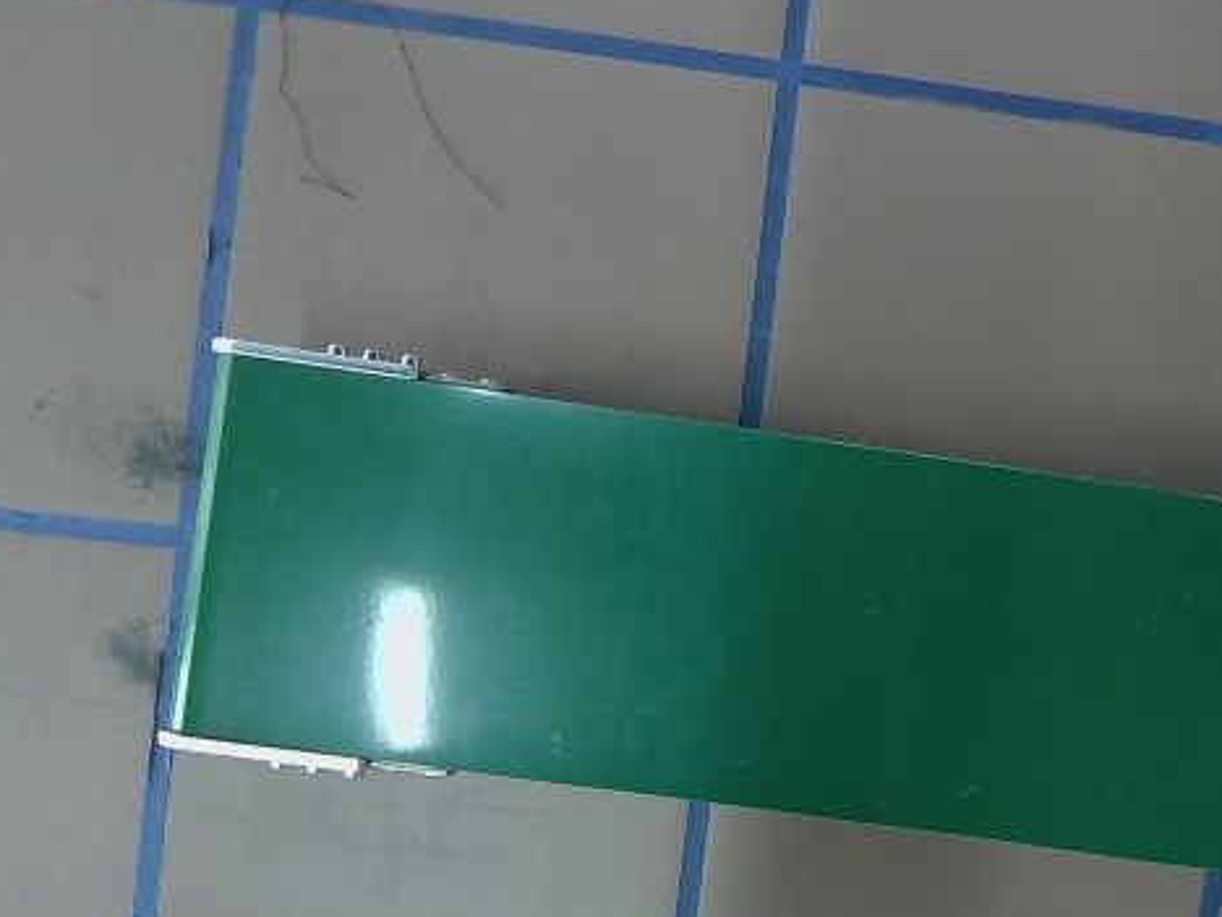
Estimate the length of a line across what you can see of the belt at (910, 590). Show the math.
Real size ~ 14.5 cm
Edge pixels: (881, 823), (928, 458)
Apparent size = sqrt((928 - 881)**2 + (823 - 458)**2) = 368 px
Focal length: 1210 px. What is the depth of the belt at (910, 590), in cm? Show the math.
Distance from the camera = focal length * real size / apparent size = 1210 * 14.5 / 368 = 47.7 cm
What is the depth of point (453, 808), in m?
0.544
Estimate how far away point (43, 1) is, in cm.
53.1
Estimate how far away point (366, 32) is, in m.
0.537
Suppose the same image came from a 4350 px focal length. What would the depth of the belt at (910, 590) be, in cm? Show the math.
Distance from the camera = focal length * real size / apparent size = 4350 * 14.5 / 368 = 171.4 cm
